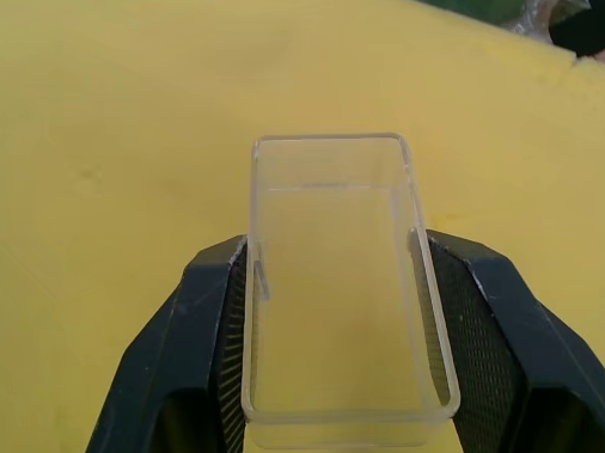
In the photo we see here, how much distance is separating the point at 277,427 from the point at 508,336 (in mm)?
39

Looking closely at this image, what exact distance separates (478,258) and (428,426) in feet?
0.09

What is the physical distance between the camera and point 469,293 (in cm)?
7.3

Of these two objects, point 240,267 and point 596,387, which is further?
point 240,267

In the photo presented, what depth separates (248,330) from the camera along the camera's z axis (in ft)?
0.26

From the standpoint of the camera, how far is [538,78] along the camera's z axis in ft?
0.92

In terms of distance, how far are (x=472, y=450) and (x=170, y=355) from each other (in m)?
0.05

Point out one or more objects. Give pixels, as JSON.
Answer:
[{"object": "clear cover", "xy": [340, 283]}]

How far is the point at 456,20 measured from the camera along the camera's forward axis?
0.33 meters

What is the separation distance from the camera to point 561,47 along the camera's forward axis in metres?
0.33

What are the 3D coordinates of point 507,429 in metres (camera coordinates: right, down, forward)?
(0.027, 0.027, 0.063)

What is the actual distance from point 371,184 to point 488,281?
0.05m

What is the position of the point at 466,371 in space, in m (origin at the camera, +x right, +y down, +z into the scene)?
(0.026, 0.022, 0.074)

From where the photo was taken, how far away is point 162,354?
0.207 feet

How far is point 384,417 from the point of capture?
78 millimetres

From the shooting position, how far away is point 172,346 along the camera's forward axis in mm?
64

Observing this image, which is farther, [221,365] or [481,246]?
[481,246]
